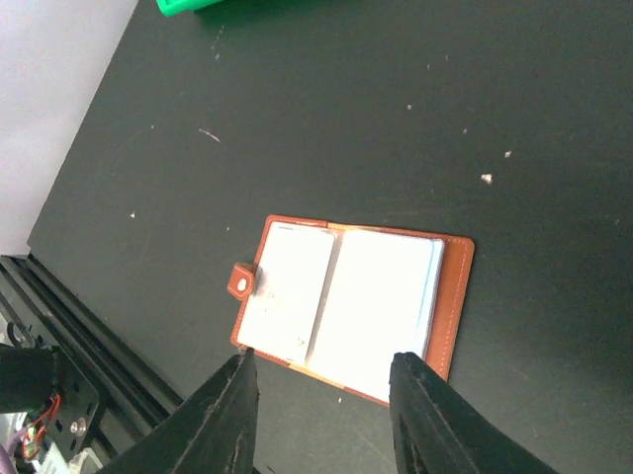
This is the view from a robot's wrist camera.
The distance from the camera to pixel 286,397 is 0.261 m.
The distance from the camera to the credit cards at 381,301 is 0.234 m.
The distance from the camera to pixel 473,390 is 0.201 m.
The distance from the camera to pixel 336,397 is 0.241 m.
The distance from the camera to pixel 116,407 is 0.352 m.
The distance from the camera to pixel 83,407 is 0.362 m.
